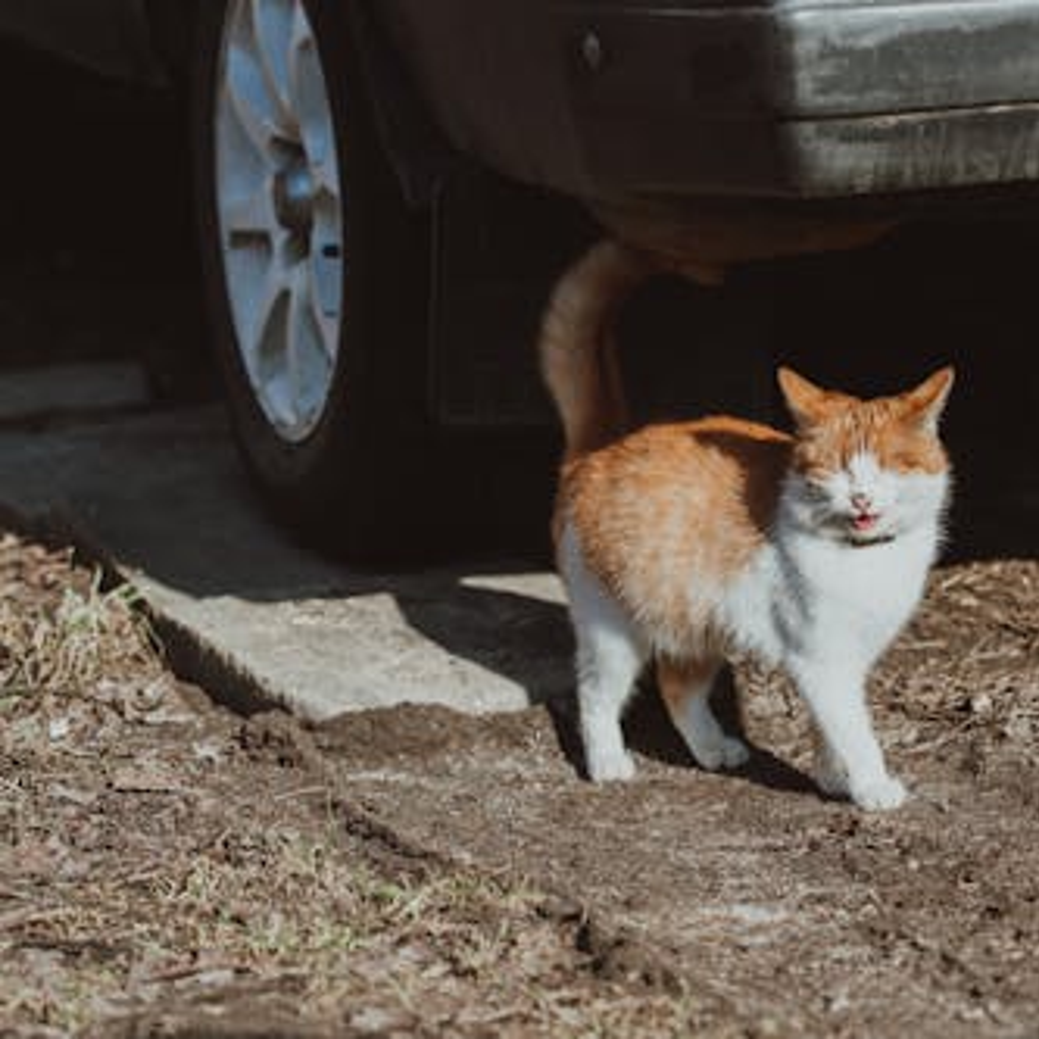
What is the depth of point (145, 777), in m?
8.580
